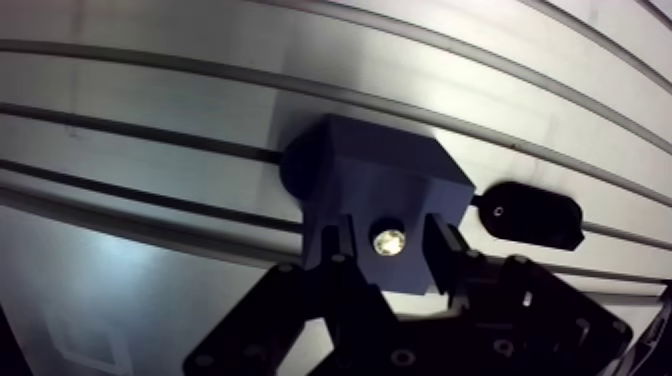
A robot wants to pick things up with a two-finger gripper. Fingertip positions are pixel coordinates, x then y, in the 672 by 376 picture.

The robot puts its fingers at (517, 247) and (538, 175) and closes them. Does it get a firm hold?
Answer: Yes

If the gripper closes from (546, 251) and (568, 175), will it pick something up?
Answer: Yes

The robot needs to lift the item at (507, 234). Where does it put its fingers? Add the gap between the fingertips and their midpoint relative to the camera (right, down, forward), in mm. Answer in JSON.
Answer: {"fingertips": [[522, 253], [539, 166]], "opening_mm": 79, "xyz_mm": [162, 16, 266]}

